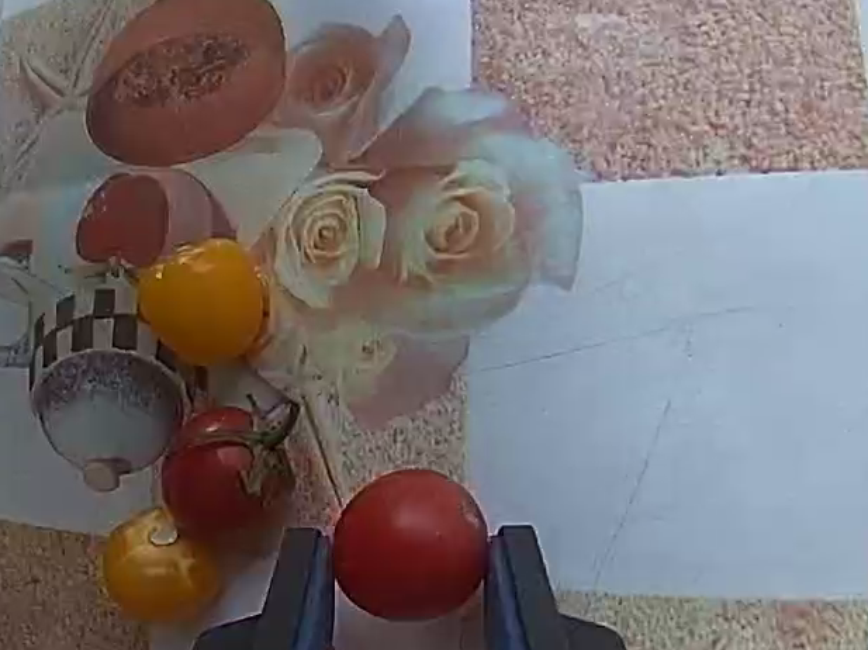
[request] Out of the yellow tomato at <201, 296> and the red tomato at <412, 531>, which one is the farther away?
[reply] The yellow tomato is farther.
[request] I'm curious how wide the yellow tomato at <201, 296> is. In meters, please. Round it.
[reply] Maybe 0.02 m.
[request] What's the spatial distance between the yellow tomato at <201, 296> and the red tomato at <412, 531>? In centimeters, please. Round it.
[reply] ~6 cm
